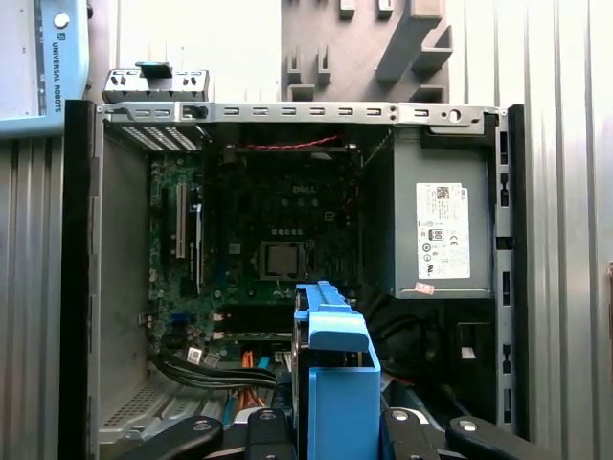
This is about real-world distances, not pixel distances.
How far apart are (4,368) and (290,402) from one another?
1.609 feet

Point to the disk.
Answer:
(336,364)

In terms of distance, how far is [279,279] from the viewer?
1.426 ft

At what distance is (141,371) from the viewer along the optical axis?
0.424 m

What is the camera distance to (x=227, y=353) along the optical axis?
429mm

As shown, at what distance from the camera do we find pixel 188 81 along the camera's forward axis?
33.3 centimetres

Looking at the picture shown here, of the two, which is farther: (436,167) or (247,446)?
(436,167)

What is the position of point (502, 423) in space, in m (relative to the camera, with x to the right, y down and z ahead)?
(0.153, 0.147, 0.293)

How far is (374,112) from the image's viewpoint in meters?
0.293

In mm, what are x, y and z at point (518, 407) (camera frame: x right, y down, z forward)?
(165, 134, 291)

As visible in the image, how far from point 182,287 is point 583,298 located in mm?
491

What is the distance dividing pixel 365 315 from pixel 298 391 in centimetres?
33.4

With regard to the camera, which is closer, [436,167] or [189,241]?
[436,167]

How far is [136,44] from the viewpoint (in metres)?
0.465

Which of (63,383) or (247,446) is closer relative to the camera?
(247,446)

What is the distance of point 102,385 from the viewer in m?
0.335

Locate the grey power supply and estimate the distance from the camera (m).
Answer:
(441,231), 0.306 m

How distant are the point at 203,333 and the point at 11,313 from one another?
0.238 metres

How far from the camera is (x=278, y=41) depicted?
18.48 inches
